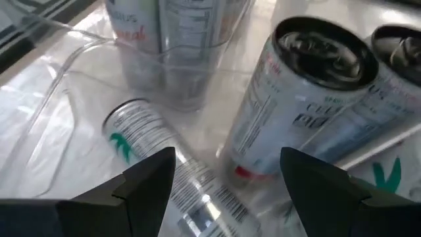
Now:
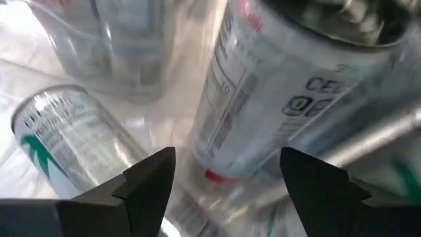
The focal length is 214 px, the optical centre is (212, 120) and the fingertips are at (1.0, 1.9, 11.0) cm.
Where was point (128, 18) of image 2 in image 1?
[185, 50]
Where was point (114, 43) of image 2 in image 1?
[171, 67]
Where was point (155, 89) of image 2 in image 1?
[198, 102]
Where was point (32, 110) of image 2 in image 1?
[119, 116]
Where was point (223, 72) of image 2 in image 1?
[256, 96]
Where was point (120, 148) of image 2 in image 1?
[178, 146]
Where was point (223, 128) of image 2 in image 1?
[253, 134]
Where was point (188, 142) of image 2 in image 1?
[225, 143]
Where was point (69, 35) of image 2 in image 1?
[138, 60]
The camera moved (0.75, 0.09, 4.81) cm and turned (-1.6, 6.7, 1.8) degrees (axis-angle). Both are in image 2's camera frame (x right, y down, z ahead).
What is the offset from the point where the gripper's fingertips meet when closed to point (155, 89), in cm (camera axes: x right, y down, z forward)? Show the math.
In image 1: (198, 102)
Lens distortion: small
Without the rotation = (198, 102) rotated by (1.6, -6.7, -1.8) degrees = (172, 97)
Parallax in x = 172 − 155 = 17 px
Pixels from centre = 172 − 212 = -40 px
Depth = (focal length × move right − pixels from centre × move ahead) ÷ parallax = (214 × 0.75 − (-40) × 4.81) ÷ 17 = (160.5 − (-192.4)) ÷ 17 = 352.9 ÷ 17 = 20.8 cm
Right of the camera = (x − centre x) × depth ÷ focal length = (155 − 212) × 20.8 ÷ 214 = -5.5 cm
Down from the camera = (y − centre y) × depth ÷ focal length = (89 − 120) × 20.8 ÷ 214 = -3.0 cm
Offset = (right, down, depth) − fingertips = (-5.5, -3.0, 20.8) − (1.0, 1.9, 11.0) = (-6.5, -4.9, 9.8) cm
Between the fingers? no
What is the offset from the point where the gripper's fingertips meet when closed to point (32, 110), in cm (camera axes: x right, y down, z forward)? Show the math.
In image 1: (119, 116)
Lens distortion: small
Without the rotation = (119, 116) rotated by (1.6, -6.7, -1.8) degrees = (87, 113)
Parallax in x = 87 − 32 = 55 px
Pixels from centre = 87 − 212 = -125 px
Depth = (focal length × move right − pixels from centre × move ahead) ÷ parallax = (214 × 0.75 − (-125) × 4.81) ÷ 55 = (160.5 − (-601.25)) ÷ 55 = 761.75 ÷ 55 = 13.8 cm
Right of the camera ≈ -11.8 cm
Down from the camera ≈ -0.7 cm
Offset = (right, down, depth) − fingertips = (-11.8, -0.7, 13.8) − (1.0, 1.9, 11.0) = (-12.8, -2.6, 2.8) cm
Between the fingers? no
